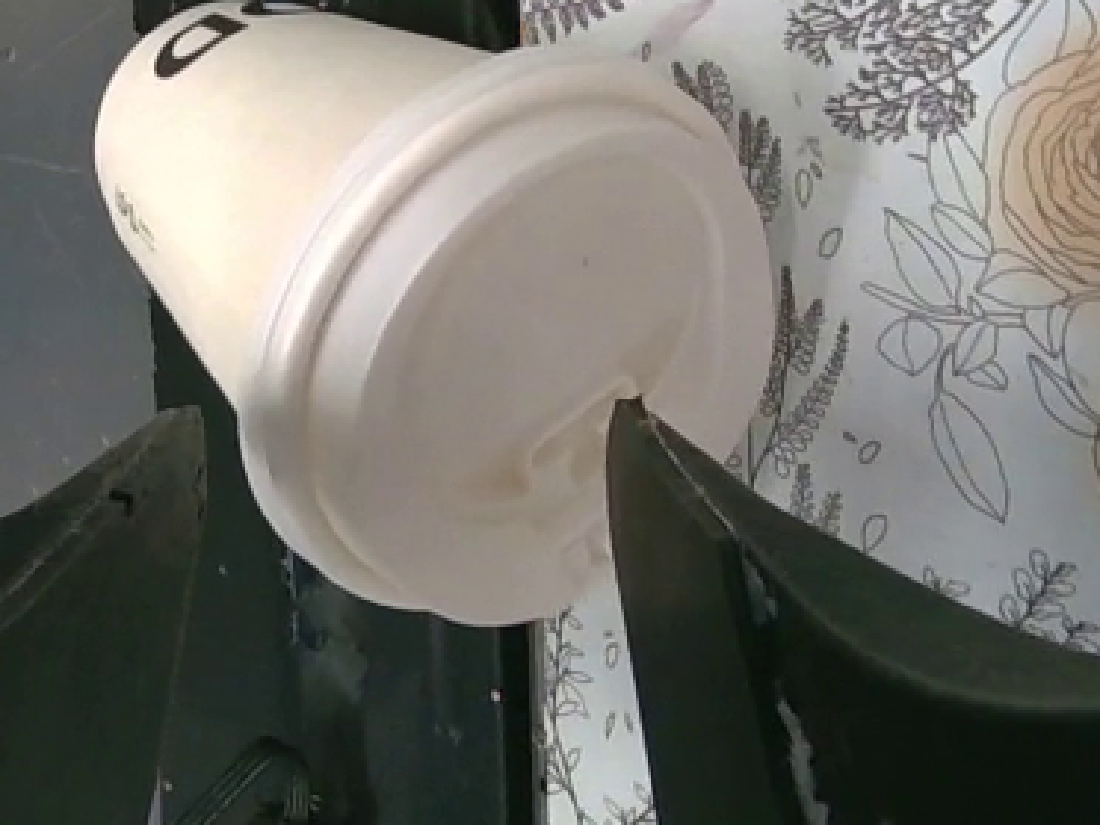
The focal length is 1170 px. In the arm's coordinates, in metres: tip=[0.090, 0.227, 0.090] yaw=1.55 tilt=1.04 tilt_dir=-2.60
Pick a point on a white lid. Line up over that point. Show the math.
White lid: pixel (536, 252)
Where the gripper would land: (442, 430)
Offset right in the image ≈ 0.007 m
Offset up in the image ≈ 0.024 m
Image right, in the arm's axes = (cos(yaw), sin(yaw)) = (cos(1.55), sin(1.55)) = (0.021, 1.000)
Image up, in the arm's axes = (-sin(yaw), cos(yaw)) = (-1.000, 0.021)
Move = offset right × image right + offset up × image up = 0.007 × (0.021, 1.000) + 0.024 × (-1.000, 0.021) = (-0.024, 0.008) m
Target = tip + move = (0.090, 0.227) + (-0.024, 0.008) = (0.066, 0.235) m
Distance to move = √((-0.024)² + 0.008²) = 0.025 m
Already lined up (within 0.02 m)? 0.025 ≥ 0.02, so no
